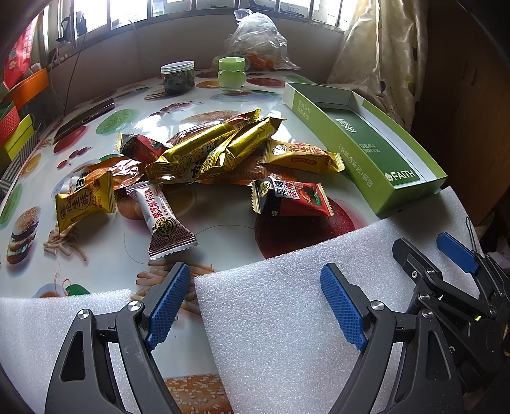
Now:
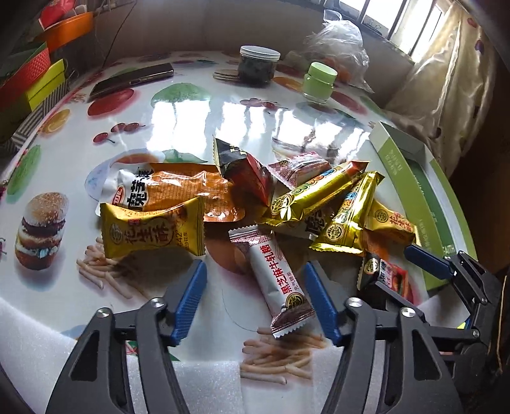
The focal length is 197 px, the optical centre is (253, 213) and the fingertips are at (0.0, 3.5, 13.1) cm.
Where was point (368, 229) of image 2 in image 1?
[264, 163]
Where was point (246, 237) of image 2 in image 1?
[135, 188]
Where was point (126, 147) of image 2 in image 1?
[78, 164]
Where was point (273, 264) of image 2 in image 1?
[149, 199]
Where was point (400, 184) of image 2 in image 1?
[314, 125]
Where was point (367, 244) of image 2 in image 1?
[262, 175]
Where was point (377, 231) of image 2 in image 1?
[277, 163]
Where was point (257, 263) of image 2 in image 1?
[141, 203]
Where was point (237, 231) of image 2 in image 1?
[132, 186]
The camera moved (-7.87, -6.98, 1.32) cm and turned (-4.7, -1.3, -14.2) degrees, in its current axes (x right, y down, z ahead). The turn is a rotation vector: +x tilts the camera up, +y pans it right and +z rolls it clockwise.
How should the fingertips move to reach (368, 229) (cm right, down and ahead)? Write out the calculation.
Same point in image 1: (264, 163)
Lens distortion: too large to triangulate
Estimated depth: about 16.0 cm
Right of the camera: about 10.7 cm
Down from the camera: about 1.4 cm
Offset = (right, down, depth) - fingertips = (10.7, 1.4, 16.0) - (0.0, 3.5, 13.1) = (10.7, -2.1, 2.9) cm
Would the fingertips close on that exact spot? no
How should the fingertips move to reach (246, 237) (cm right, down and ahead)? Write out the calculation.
Same point in image 1: (135, 188)
Lens distortion: too large to triangulate
Estimated depth: about 12.5 cm
Right of the camera = (x - centre x) * depth / focal length = (246 - 253) * 12.5 / 197 = -0.4 cm
Down from the camera = (y - centre y) * depth / focal length = (237 - 213) * 12.5 / 197 = 1.5 cm
Offset = (right, down, depth) - fingertips = (-0.4, 1.5, 12.5) - (0.0, 3.5, 13.1) = (-0.4, -2.0, -0.6) cm
Would the fingertips close on that exact spot? no
